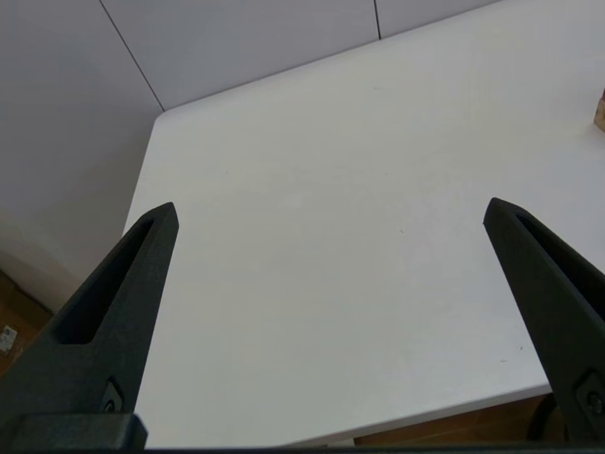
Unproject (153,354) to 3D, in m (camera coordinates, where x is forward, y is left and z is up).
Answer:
(0.371, 0.136, -0.116)

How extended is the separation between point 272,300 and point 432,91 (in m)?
0.359

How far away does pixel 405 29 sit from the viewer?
68.6 centimetres

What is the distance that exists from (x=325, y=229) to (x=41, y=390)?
1.185 feet

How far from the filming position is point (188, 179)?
0.553m

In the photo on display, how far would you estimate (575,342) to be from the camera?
81 mm

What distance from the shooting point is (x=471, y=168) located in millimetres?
421

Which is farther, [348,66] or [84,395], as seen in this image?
[348,66]

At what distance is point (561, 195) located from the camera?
36.5 centimetres

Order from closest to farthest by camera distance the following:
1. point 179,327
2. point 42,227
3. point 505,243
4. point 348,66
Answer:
point 505,243
point 179,327
point 348,66
point 42,227

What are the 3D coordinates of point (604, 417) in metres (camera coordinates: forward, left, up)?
(0.072, -0.055, -0.035)

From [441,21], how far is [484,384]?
1.990ft

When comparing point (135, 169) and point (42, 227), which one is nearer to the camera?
point (135, 169)

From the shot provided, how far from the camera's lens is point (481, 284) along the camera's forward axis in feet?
1.076

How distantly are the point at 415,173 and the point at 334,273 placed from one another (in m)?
0.149

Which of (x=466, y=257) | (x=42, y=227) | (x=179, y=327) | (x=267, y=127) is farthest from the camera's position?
(x=42, y=227)

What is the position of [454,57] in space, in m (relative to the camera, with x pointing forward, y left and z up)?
(0.584, -0.219, 0.244)

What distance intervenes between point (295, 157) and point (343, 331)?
259mm

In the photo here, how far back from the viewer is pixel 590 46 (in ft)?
1.681

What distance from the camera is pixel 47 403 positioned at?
0.207 ft

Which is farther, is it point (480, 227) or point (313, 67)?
point (313, 67)

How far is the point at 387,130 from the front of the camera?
50.5cm

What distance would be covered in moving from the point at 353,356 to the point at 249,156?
327 mm
